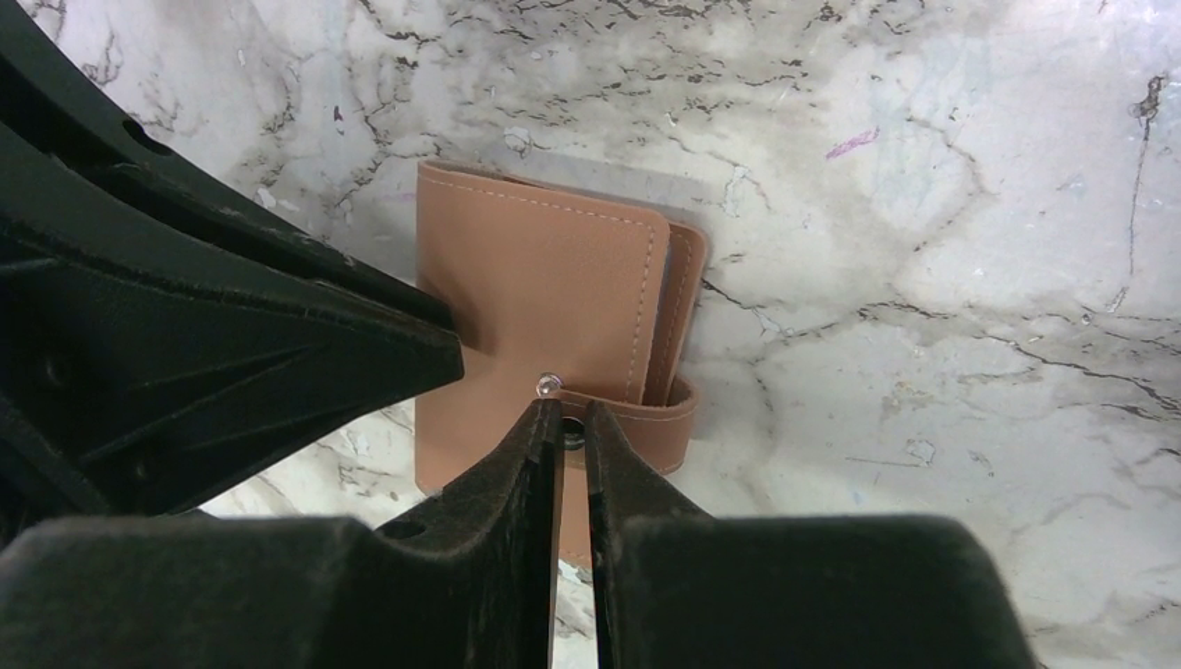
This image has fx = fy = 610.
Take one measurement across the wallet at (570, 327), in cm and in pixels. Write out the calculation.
Real span: about 6.3 cm
Opposite edges: (456, 327), (687, 329)
Apparent span = sqrt((687 - 456)^2 + (329 - 327)^2) = 231 px
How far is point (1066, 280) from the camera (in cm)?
12.4
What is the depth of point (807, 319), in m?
0.148
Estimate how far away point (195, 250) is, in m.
0.111
